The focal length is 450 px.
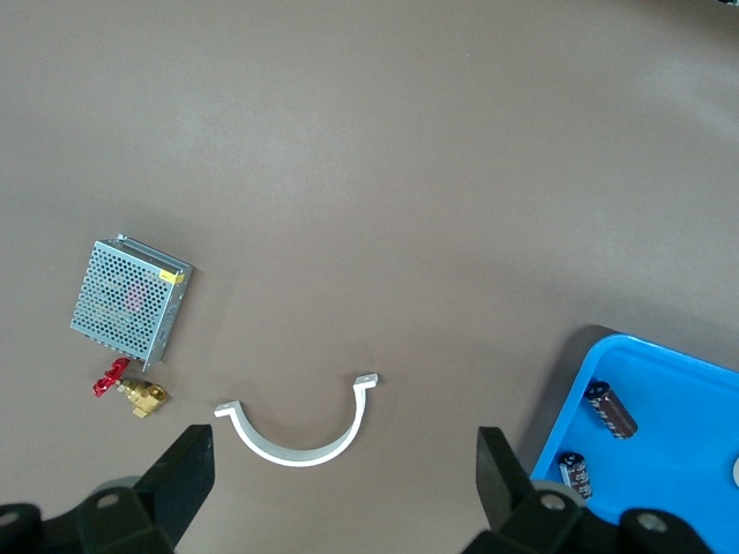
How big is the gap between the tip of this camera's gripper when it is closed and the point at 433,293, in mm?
361

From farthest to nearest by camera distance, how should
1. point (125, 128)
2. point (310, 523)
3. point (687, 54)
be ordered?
1. point (310, 523)
2. point (125, 128)
3. point (687, 54)

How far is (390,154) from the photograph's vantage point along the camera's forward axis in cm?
49.2

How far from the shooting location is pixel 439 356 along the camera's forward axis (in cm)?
52.4

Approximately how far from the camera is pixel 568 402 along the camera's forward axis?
489 mm

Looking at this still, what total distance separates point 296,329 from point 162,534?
448 millimetres

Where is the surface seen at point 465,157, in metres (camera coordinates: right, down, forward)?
(0.101, -0.136, 0.487)

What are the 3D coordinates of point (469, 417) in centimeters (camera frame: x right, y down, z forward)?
(11.5, 16.2, 53.3)

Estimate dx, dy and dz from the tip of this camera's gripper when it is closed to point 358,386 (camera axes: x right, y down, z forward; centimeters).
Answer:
(-0.6, 5.6, 34.4)

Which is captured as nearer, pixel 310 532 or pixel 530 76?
pixel 530 76

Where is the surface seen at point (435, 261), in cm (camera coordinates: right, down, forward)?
(7.1, -2.3, 50.7)

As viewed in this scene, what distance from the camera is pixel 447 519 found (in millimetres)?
556

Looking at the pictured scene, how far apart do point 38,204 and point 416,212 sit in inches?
17.62

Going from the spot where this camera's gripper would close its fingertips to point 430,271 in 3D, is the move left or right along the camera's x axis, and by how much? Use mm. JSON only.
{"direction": "right", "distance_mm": 75}

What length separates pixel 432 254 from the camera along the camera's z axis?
19.91 inches

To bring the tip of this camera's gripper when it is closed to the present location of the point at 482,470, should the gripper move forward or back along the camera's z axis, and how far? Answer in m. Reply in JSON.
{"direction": "back", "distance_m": 0.021}

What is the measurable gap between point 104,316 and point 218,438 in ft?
0.657

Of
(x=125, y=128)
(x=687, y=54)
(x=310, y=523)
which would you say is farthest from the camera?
(x=310, y=523)

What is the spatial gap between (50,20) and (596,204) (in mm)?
635

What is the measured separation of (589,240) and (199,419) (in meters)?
0.511

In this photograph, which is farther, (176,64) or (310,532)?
(310,532)

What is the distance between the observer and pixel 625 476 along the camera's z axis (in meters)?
0.529

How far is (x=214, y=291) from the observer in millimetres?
531

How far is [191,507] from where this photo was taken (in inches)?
5.26

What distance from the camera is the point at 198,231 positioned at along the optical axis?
52.1cm

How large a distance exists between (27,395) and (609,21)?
0.810 m
